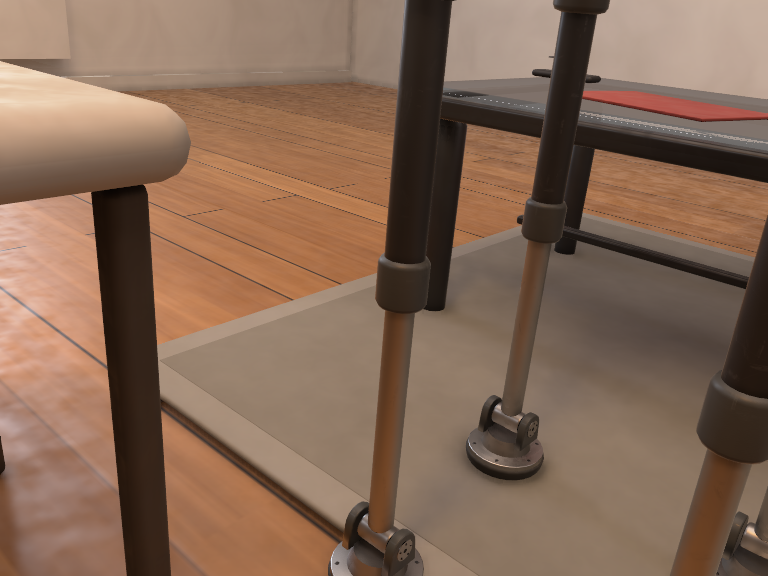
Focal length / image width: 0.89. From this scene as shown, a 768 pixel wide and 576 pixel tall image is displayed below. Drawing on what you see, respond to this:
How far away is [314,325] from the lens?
1200 mm

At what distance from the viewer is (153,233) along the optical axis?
164.3 centimetres

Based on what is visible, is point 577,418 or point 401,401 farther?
point 577,418

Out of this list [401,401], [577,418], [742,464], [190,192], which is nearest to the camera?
[742,464]

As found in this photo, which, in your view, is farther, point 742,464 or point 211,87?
point 211,87

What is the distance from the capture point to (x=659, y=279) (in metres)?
1.54

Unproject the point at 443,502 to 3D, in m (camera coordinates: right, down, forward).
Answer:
(0.068, 0.247, 0.793)

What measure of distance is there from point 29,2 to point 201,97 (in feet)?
2.99

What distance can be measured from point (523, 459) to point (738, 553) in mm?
246

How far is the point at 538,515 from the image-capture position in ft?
2.57

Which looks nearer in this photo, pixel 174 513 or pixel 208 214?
pixel 174 513

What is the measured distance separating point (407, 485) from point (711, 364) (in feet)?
2.11

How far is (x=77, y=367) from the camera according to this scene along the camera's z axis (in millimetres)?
1048

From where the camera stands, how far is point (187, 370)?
1.03 m

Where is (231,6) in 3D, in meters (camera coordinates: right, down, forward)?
(-0.934, -1.724, 4.222)

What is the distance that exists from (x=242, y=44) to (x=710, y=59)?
271.9 centimetres

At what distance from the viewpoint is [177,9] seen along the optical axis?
397.0cm

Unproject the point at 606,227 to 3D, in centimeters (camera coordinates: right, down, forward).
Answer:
(61.4, -16.7, 190.2)

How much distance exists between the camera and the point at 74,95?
40.3 cm

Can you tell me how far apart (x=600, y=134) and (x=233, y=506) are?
0.68 metres

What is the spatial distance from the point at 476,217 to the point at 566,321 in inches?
28.73

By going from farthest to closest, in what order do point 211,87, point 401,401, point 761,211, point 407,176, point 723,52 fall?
point 211,87 → point 723,52 → point 761,211 → point 401,401 → point 407,176

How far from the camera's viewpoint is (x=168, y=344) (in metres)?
1.10
